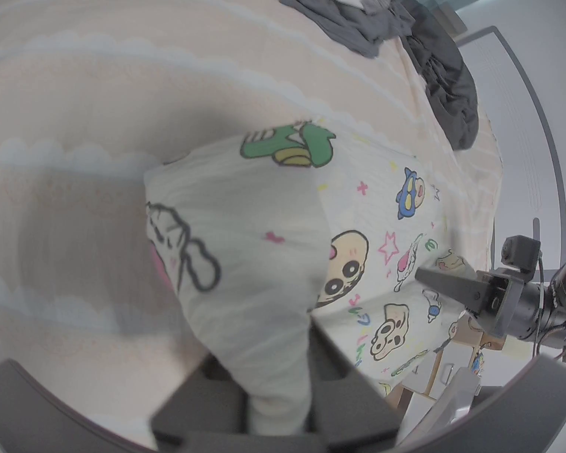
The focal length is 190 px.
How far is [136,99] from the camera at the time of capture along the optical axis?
0.075m

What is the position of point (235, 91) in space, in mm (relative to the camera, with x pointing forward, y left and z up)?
(104, 30, 86)

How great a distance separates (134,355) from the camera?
0.074m

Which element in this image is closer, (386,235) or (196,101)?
(196,101)

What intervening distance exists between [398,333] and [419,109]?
32.4cm

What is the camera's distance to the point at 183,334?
0.290 ft

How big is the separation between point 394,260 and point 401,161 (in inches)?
3.88

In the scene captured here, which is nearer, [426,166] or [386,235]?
[386,235]

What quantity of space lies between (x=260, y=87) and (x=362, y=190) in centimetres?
10.3

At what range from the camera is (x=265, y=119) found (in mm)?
114

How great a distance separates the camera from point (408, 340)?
17.0 cm

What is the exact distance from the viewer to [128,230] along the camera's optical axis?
0.077 meters

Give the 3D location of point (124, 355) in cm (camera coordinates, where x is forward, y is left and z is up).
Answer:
(7.1, 8.1, -7.0)

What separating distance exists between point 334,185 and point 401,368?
0.231 m

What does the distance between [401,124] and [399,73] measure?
12.5 centimetres

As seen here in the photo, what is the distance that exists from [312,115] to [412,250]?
0.614 feet

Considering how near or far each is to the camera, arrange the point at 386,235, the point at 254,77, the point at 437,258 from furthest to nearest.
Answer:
1. the point at 437,258
2. the point at 386,235
3. the point at 254,77

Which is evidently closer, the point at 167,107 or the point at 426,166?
the point at 167,107

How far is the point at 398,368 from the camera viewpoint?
175 mm

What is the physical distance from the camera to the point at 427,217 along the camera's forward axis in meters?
0.219

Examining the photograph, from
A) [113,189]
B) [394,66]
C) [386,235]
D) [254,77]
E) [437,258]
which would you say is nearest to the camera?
[113,189]

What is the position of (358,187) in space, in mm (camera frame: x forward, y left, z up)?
(129, -53, 27)

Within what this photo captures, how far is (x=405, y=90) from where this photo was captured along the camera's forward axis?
0.228 m
